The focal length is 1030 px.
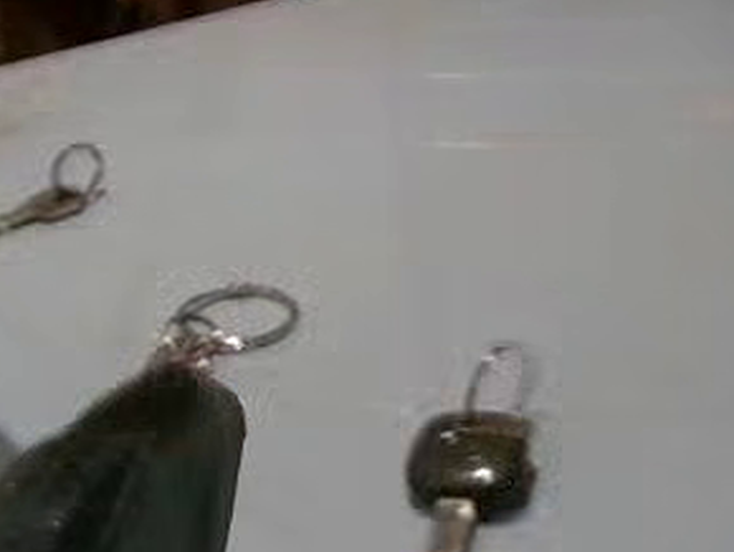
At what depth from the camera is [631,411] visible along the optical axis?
29.9cm

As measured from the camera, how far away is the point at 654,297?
35.7cm

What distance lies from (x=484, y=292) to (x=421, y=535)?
0.128 meters

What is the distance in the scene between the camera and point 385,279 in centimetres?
37.9

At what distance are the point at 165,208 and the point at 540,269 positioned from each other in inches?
6.48

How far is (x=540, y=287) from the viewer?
1.210ft

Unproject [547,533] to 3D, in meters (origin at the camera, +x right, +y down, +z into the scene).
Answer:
(0.047, 0.066, 0.255)

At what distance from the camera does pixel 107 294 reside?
0.384 meters

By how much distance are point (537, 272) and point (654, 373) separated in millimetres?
76

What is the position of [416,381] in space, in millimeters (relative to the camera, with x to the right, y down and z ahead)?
(16, 33, 319)

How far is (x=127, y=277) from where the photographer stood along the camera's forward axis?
1.295ft

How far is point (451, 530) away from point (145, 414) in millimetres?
183

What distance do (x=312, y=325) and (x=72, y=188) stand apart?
166mm

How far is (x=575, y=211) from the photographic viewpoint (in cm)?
42.4

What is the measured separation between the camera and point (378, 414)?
306 mm

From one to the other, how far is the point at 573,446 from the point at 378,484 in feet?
0.188

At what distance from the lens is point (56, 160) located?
502mm

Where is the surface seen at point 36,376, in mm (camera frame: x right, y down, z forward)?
(-105, 33, 340)
